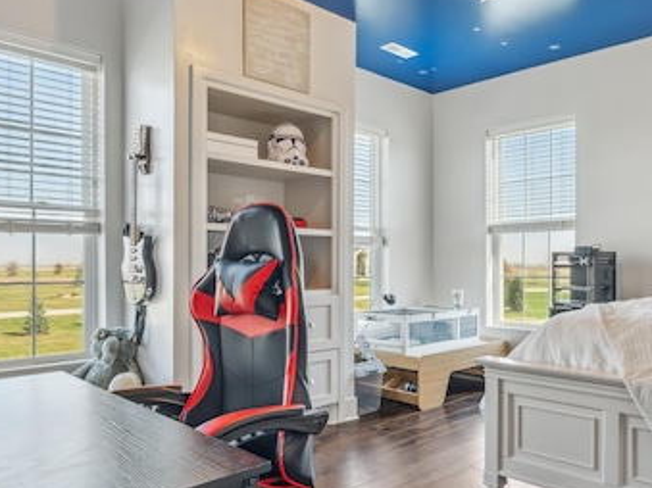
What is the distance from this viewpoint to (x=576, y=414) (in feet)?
6.70

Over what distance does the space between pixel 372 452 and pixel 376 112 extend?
10.6 ft

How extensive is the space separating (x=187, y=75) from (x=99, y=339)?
5.32 feet

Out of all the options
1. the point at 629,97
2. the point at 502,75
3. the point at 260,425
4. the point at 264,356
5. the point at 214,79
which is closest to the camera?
the point at 260,425

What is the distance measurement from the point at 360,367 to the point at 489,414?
1831 millimetres

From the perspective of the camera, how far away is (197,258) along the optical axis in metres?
3.46

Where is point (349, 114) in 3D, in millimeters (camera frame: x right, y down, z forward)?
(195, -912, 4164)

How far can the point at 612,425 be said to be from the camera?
1924 mm

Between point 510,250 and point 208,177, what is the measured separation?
2777 millimetres

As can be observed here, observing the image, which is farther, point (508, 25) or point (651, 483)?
point (508, 25)

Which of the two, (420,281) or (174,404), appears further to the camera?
(420,281)

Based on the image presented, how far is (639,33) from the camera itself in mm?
4091

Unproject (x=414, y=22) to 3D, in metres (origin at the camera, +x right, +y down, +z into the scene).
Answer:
(0.67, -1.60, 4.20)

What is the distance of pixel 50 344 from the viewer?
3.70 meters

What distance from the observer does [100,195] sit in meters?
3.87

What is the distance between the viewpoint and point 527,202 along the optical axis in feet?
16.3

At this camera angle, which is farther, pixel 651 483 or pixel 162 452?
pixel 651 483

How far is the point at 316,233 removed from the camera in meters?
3.95

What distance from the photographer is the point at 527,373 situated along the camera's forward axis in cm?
222

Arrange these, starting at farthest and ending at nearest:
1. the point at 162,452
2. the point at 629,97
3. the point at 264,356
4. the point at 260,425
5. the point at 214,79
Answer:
1. the point at 629,97
2. the point at 214,79
3. the point at 264,356
4. the point at 260,425
5. the point at 162,452

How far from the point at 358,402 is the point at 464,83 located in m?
3.24

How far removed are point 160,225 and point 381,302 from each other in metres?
2.40

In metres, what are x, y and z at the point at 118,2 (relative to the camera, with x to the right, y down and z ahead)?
(-1.22, -1.47, 3.97)
